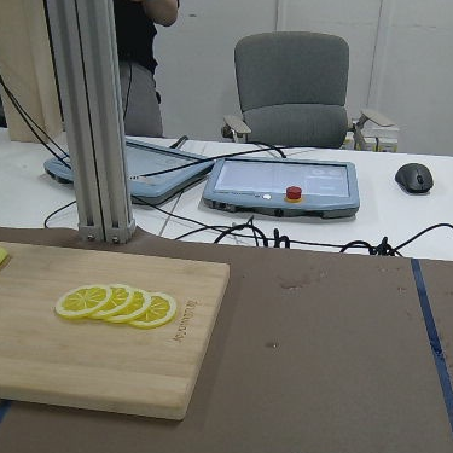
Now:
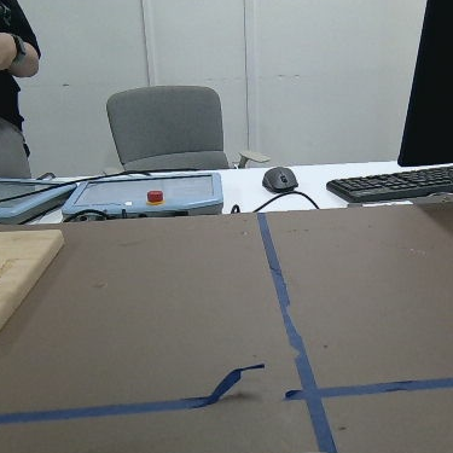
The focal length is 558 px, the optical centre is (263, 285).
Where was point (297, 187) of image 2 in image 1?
[432, 189]
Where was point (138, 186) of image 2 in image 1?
[273, 171]
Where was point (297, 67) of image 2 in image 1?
[436, 17]
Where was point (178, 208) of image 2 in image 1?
[314, 209]
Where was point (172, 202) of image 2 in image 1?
[309, 200]
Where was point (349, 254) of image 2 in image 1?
out of view
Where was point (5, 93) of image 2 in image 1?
[143, 36]
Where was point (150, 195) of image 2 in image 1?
[289, 191]
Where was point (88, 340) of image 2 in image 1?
[271, 422]
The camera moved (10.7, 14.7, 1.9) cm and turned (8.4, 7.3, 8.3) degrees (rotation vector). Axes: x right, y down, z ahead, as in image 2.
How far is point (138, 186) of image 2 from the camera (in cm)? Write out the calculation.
Match in image 1: (273, 171)
Lens distortion: small
Without the rotation = (273, 171) rotated by (-8.4, -7.3, -8.3) degrees = (192, 259)
Shift in y = 259 - 186 = 73 px
Pixels from centre = 259 - 285 = -26 px
Depth = (focal length · move down - pixels from centre · move ahead) / shift = (558 · 14.7 - (-26) · 1.9) / 73 = (8202.6 - (-49.4)) / 73 = 8252 / 73 = 113.0 cm
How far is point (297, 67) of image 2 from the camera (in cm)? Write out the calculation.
Match in image 1: (436, 17)
Lens distortion: small
Without the rotation = (436, 17) rotated by (-8.4, -7.3, -8.3) degrees = (322, 102)
Shift in y = 102 - 67 = 35 px
Pixels from centre = 102 - 285 = -183 px
Depth = (focal length · move down - pixels from centre · move ahead) / shift = (558 · 14.7 - (-183) · 1.9) / 35 = (8202.6 - (-347.7)) / 35 = 8550.3 / 35 = 244.3 cm
